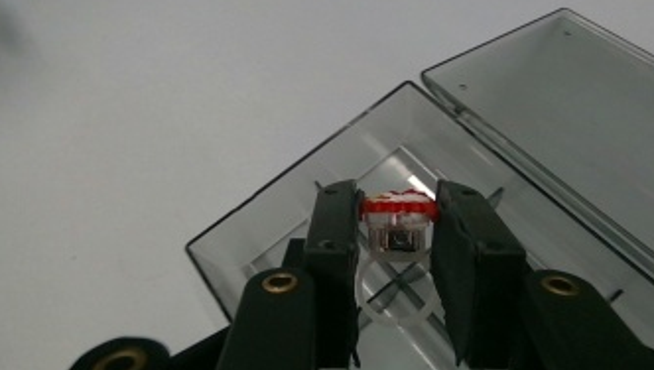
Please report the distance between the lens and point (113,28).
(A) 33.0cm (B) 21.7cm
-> A
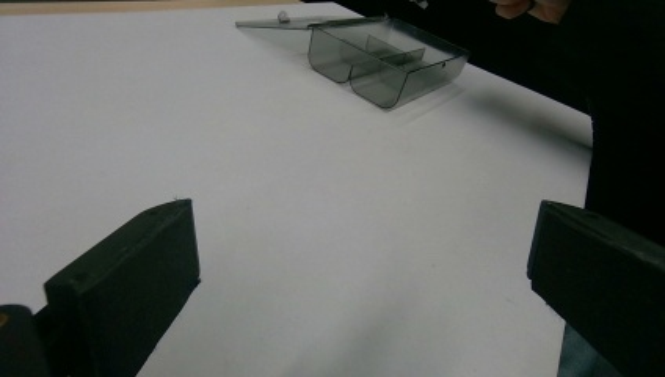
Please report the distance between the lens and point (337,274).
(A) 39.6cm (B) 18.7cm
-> B
